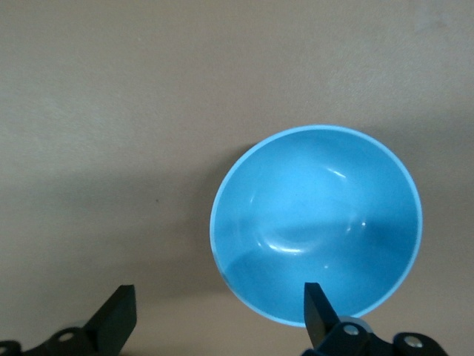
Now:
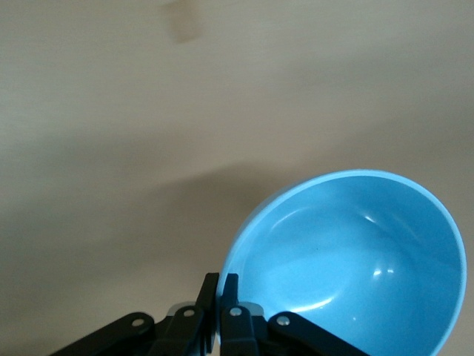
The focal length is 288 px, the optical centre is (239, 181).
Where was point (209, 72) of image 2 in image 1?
[445, 66]
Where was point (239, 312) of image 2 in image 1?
on the gripper
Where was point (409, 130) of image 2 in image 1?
out of view
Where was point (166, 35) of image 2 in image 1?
[407, 24]
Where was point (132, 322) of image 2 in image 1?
on the gripper
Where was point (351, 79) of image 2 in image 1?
out of view
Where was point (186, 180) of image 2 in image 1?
hidden
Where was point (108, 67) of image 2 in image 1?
[341, 52]
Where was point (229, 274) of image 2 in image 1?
on the gripper
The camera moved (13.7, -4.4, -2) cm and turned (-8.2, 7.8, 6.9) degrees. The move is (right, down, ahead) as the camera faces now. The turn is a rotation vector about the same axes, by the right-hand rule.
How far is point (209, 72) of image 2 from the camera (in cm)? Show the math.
Match in image 1: (445, 66)
Lens distortion: small
Without the rotation = (445, 66) rotated by (8.2, -7.8, -6.9) degrees = (386, 5)
Parallax in x = 386 − 209 = 177 px
Pixels from centre = 386 − 239 = 147 px
Depth = (focal length × move right − pixels from centre × move ahead) / parallax = (288 × 13.7 − 147 × (-2)) / 177 = (3945.6 − (-294)) / 177 = 4239.6 / 177 = 24.0 cm
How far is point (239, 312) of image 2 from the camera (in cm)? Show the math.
Match in image 1: it moves with the camera, so can't triangulate
Depth ≈ 11.6 cm
